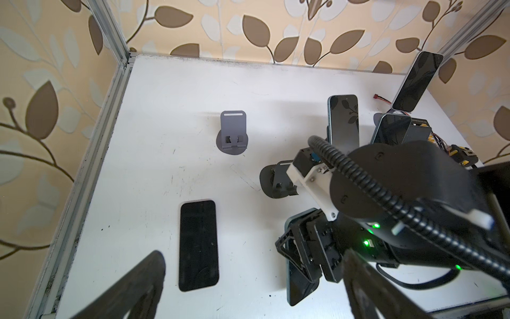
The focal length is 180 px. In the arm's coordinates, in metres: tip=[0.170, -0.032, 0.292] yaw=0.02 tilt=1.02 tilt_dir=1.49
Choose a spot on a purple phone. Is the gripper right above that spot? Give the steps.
Purple phone: at (198, 246)
Where the gripper would land: (228, 271)
Offset right in the picture ≈ -0.061 m
Offset up in the picture ≈ 0.038 m
Picture right, in the arm's axes = (cos(yaw), sin(yaw)) = (cos(0.02), sin(0.02)) = (1.000, 0.020)
Picture up, in the arm's axes = (-sin(yaw), cos(yaw)) = (-0.020, 1.000)
Move = offset right * picture right + offset up * picture up = -0.061 * (1.000, 0.020) + 0.038 * (-0.020, 1.000) = (-0.062, 0.037) m
Target = tip + move = (0.170, -0.032) + (-0.062, 0.037) = (0.108, 0.005) m
Distance to move = sqrt((-0.062)^2 + 0.037^2) = 0.072 m
Lined up (within 0.02 m)? 0.072 >= 0.02, so no
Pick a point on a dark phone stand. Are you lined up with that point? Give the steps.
Dark phone stand: at (277, 182)
Where the gripper would land: (228, 271)
Offset right in the picture ≈ 0.088 m
Offset up in the picture ≈ 0.149 m
Picture right, in the arm's axes = (cos(yaw), sin(yaw)) = (cos(0.02), sin(0.02)) = (1.000, 0.020)
Picture up, in the arm's axes = (-sin(yaw), cos(yaw)) = (-0.020, 1.000)
Move = offset right * picture right + offset up * picture up = 0.088 * (1.000, 0.020) + 0.149 * (-0.020, 1.000) = (0.085, 0.151) m
Target = tip + move = (0.170, -0.032) + (0.085, 0.151) = (0.255, 0.119) m
Distance to move = sqrt(0.085^2 + 0.151^2) = 0.173 m
Lined up (within 0.02 m)? 0.173 >= 0.02, so no
